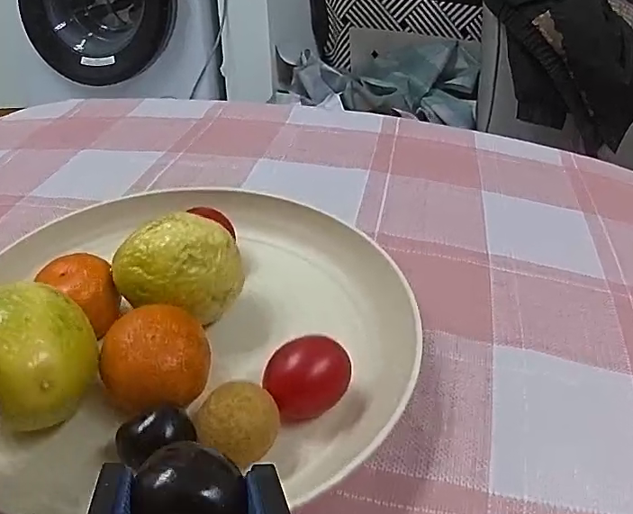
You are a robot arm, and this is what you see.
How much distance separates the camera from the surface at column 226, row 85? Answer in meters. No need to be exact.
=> The surface at column 226, row 85 sits about 1.40 m away.
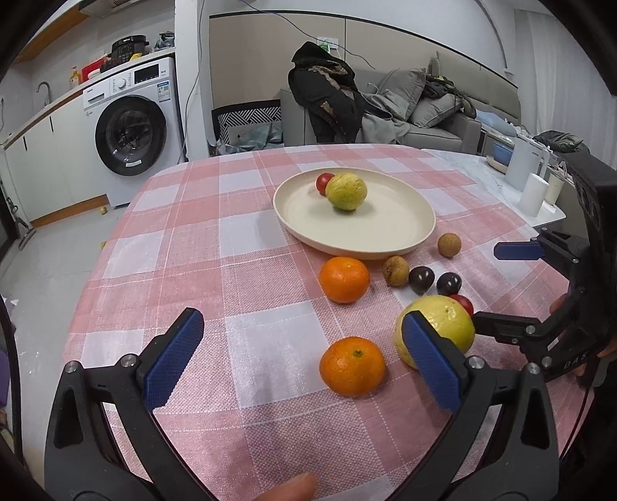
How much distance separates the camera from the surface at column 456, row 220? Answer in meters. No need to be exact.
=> The surface at column 456, row 220 sits about 0.29 m away.
